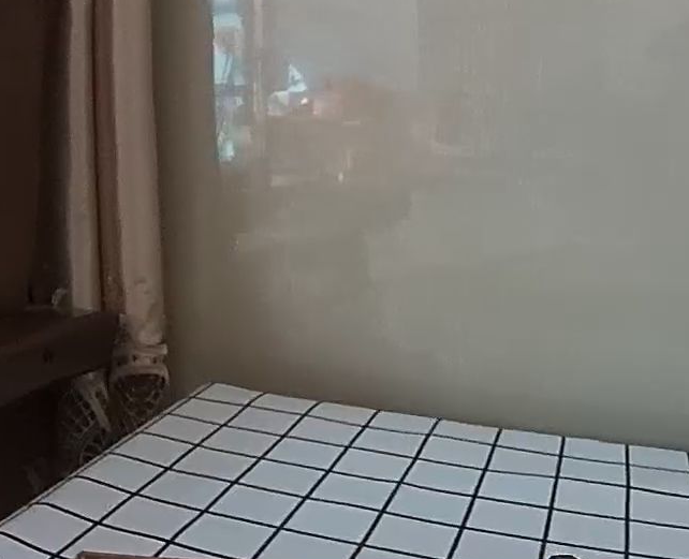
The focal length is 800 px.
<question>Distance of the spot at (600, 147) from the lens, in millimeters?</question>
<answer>557 millimeters</answer>
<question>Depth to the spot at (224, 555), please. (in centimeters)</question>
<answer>39.4 centimeters</answer>
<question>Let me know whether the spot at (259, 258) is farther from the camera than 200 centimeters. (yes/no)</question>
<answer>no</answer>
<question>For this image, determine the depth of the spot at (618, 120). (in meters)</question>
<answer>0.550 meters</answer>
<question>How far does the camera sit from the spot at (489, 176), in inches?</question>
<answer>23.1 inches</answer>
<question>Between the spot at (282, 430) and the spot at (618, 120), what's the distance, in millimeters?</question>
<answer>329 millimeters</answer>
